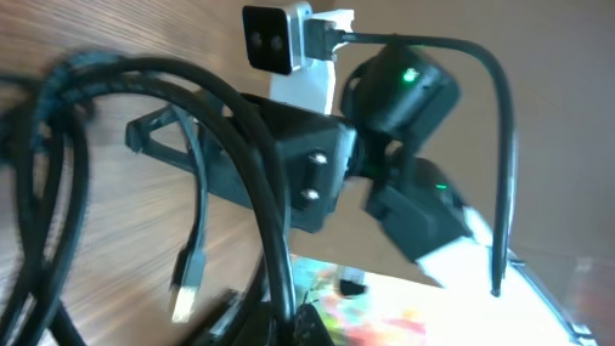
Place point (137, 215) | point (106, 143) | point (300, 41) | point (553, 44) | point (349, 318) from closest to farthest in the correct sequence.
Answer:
1. point (300, 41)
2. point (106, 143)
3. point (137, 215)
4. point (553, 44)
5. point (349, 318)

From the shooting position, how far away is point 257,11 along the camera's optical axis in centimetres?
23.9

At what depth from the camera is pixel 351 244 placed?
97.9 cm

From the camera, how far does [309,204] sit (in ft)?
0.70

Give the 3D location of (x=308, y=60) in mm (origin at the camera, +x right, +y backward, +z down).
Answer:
(0, -249, -71)

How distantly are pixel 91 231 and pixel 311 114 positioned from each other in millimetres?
203

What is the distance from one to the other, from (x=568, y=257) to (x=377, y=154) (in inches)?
31.09

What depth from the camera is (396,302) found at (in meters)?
2.26

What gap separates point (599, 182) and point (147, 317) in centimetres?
90.0

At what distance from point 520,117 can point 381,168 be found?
686 millimetres

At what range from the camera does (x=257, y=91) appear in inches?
22.24

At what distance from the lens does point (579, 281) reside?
872 mm

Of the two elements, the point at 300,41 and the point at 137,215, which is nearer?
the point at 300,41

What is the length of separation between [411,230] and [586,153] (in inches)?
28.90

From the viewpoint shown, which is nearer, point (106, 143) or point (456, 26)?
point (106, 143)

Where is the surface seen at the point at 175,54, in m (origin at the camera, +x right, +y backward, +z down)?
(-0.120, -0.354, -0.108)

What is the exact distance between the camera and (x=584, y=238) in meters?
0.86

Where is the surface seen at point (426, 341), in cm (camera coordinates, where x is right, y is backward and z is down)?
(66.5, -222.5, 95.2)

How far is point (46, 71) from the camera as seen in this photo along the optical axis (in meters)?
0.23

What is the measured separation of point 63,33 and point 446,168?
0.81 metres

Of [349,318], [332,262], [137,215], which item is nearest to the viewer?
[137,215]

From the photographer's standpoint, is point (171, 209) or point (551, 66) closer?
point (171, 209)

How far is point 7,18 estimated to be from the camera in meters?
0.20
